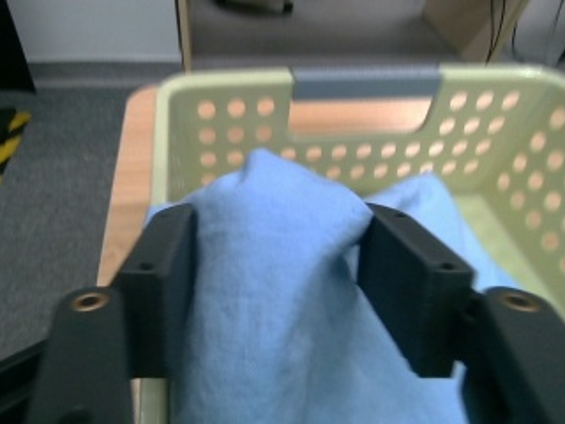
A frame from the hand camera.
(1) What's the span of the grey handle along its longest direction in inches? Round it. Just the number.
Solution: 3
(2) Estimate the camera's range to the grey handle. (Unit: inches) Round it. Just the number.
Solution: 8
